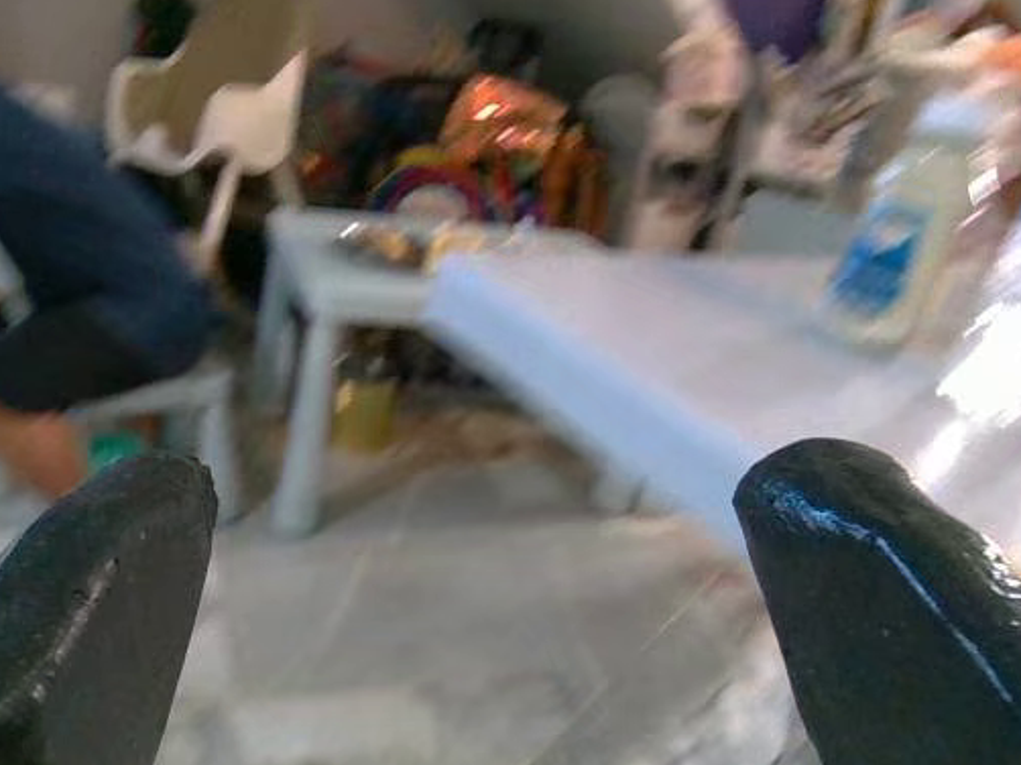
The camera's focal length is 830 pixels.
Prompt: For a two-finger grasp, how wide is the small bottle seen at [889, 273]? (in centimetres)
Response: 4.6 cm

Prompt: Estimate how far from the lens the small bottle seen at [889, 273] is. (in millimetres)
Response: 466 mm

